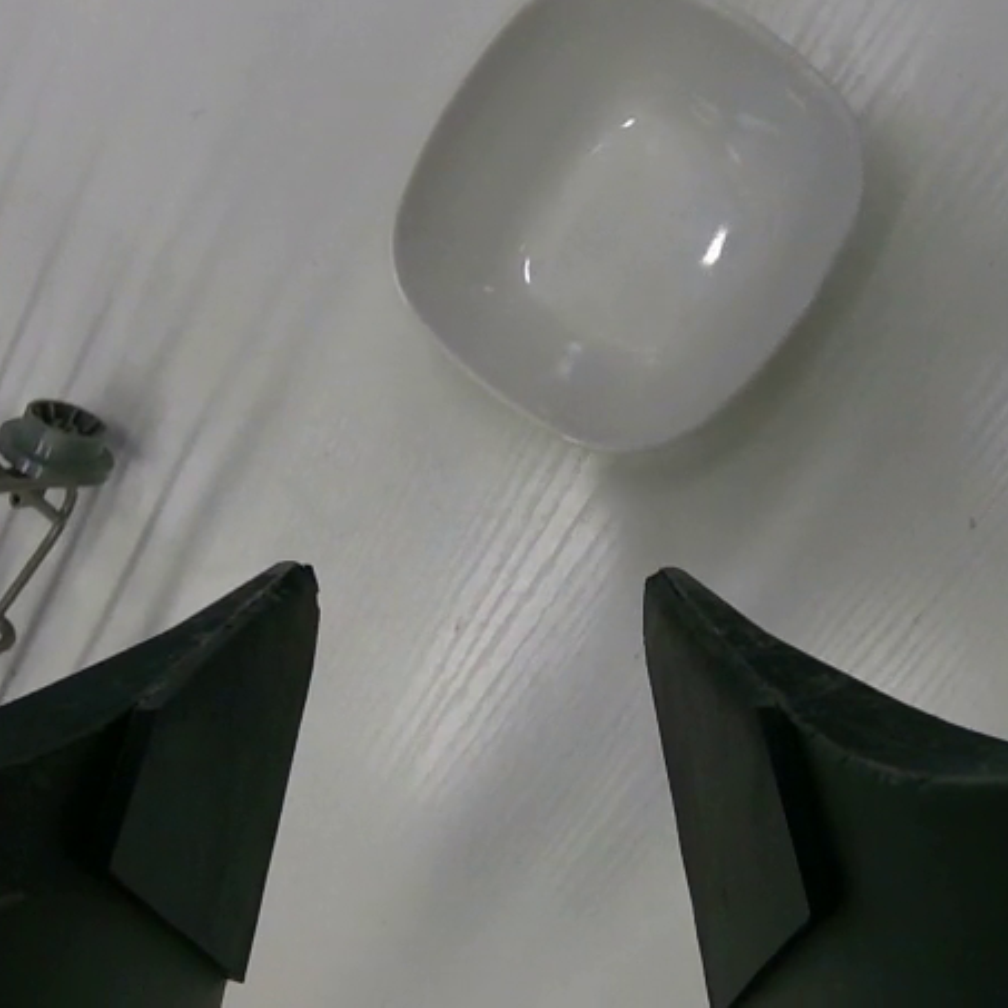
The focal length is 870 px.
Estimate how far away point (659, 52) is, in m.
0.24
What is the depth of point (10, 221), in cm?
31.6
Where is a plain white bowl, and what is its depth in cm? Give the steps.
Position in the image: (633, 208)
Opposite edges: (505, 399), (746, 20)
Size in the image = √((746 − 505)² + (399 − 20)²) = 449 px
True size ≈ 11.9 cm
Depth = focal length × true size ÷ size in the image = 870 × 11.9 ÷ 449 = 23.1 cm
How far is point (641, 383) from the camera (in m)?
0.25
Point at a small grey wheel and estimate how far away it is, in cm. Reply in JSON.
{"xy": [58, 441], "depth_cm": 27.3}
